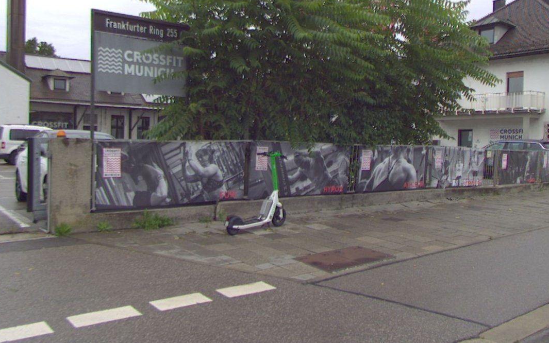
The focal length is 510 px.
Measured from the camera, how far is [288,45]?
9.46m

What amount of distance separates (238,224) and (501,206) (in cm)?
681

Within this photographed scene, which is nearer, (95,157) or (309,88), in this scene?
(95,157)

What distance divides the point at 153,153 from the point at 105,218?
1.15m

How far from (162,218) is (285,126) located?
105 inches

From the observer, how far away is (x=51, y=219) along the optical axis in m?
6.79

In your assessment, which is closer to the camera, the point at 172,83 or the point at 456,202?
the point at 172,83

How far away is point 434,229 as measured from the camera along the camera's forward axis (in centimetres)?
837

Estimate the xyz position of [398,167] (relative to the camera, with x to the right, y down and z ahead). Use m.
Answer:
(2.70, -0.08, 11.22)

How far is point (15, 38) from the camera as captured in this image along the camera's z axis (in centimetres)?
4197

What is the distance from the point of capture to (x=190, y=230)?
740 centimetres

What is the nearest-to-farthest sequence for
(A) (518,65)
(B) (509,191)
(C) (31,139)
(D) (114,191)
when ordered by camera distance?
(C) (31,139)
(D) (114,191)
(B) (509,191)
(A) (518,65)

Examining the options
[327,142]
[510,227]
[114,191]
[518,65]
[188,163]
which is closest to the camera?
[114,191]

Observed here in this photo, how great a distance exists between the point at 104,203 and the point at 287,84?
13.3ft

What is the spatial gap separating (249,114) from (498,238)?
4.30 metres

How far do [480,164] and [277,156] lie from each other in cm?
762

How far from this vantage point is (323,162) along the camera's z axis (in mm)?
9761

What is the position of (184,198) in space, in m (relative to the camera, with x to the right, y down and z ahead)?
(-1.40, 0.40, 7.96)

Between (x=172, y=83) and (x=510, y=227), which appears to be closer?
(x=172, y=83)

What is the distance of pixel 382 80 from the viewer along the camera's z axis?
1000cm

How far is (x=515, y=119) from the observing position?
29908 millimetres

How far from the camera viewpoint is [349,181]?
10815mm

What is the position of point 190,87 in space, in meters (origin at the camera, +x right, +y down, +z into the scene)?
(-1.35, -1.29, 8.11)
